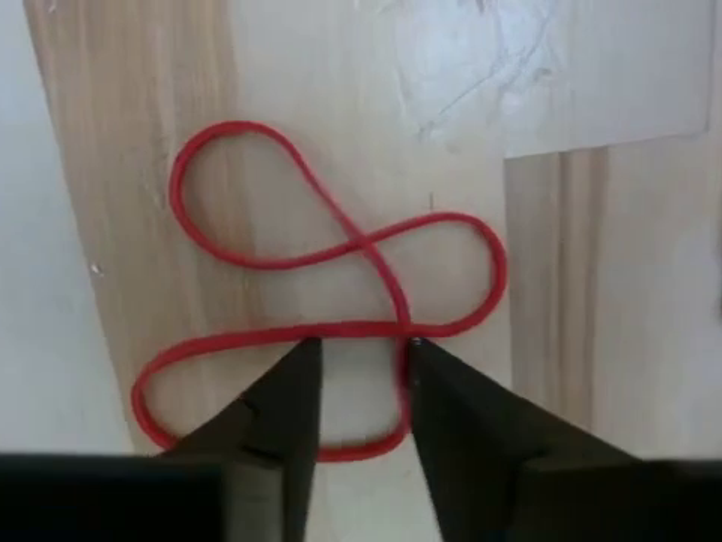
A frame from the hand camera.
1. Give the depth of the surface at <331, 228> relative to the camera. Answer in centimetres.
Roughly 9.9 centimetres
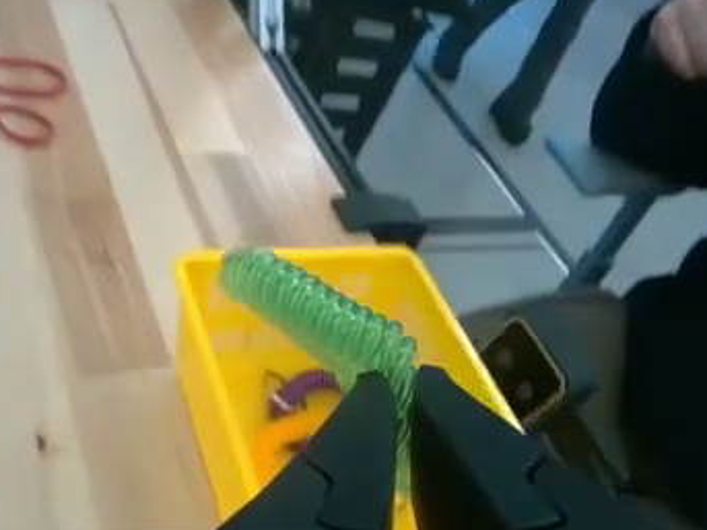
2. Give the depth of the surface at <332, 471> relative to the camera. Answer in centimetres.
Roughly 7.0 centimetres
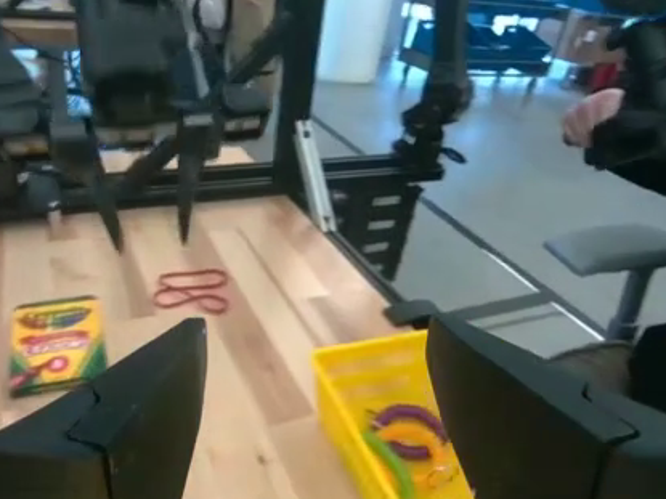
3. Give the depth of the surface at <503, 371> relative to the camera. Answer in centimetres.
Roughly 8.2 centimetres
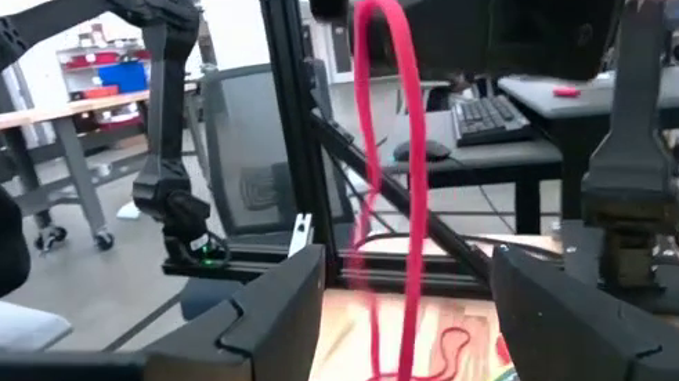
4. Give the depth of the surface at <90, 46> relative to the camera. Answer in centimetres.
Roughly 404.8 centimetres
